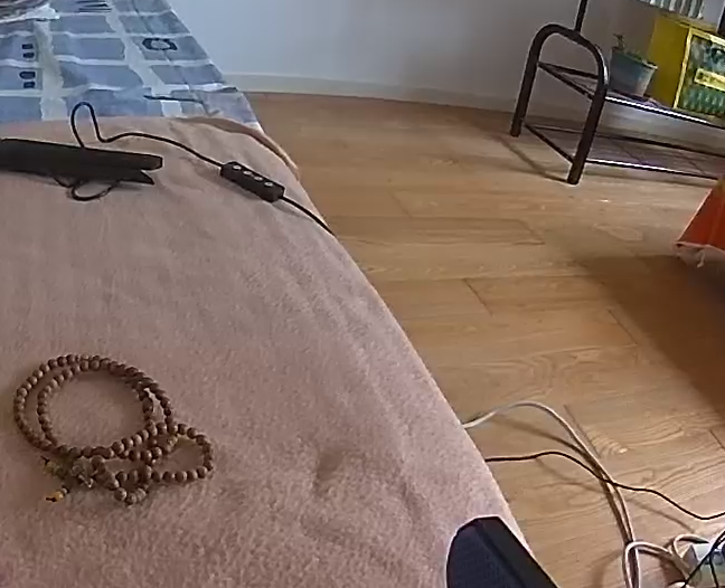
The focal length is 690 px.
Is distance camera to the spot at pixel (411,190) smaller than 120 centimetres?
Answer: nope
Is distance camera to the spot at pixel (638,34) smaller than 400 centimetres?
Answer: yep
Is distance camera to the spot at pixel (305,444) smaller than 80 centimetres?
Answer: yep
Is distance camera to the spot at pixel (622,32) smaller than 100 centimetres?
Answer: nope
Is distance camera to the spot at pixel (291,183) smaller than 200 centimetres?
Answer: yep
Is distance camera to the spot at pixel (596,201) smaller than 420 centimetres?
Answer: yep
